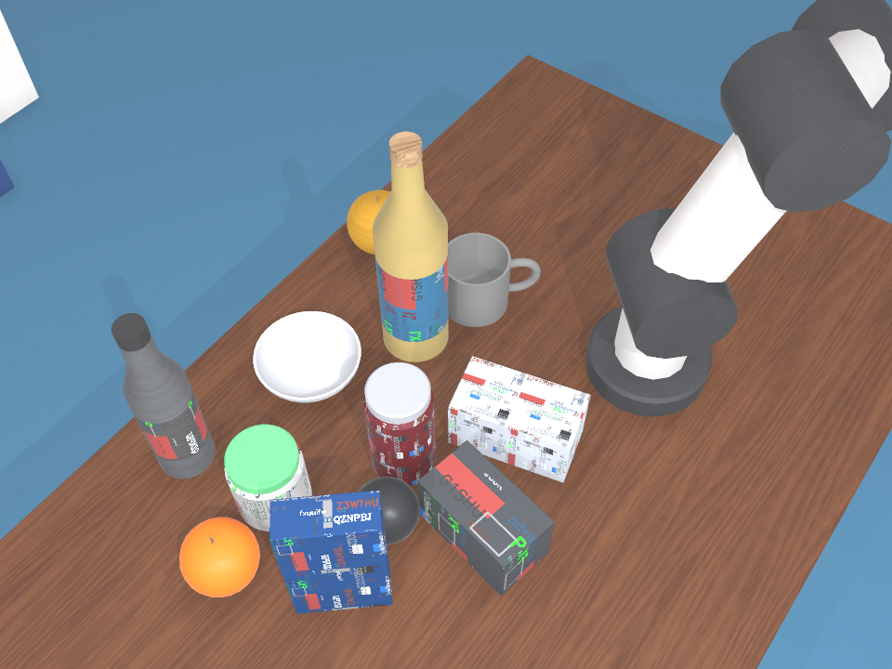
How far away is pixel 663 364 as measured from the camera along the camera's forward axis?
40.54 inches

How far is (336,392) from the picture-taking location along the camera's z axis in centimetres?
105.4

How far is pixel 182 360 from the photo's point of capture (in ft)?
6.552

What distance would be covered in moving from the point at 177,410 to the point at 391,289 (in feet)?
0.807

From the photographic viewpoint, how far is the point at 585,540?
0.981 metres

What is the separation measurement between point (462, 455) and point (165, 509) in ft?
1.033

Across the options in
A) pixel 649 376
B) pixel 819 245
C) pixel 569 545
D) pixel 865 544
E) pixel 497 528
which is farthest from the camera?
pixel 865 544

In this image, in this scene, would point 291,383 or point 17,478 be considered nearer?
point 291,383

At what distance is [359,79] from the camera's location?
2.503 meters

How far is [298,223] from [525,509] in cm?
142.1

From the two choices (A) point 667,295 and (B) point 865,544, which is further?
(B) point 865,544

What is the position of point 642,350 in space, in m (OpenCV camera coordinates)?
(0.196, 0.016, 0.969)

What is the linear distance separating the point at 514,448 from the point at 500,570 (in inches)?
5.63

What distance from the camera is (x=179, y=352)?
200.9cm

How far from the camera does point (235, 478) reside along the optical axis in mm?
917

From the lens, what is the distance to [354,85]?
2.491m

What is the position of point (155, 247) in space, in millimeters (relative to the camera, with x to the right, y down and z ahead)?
(-649, -194, 2176)
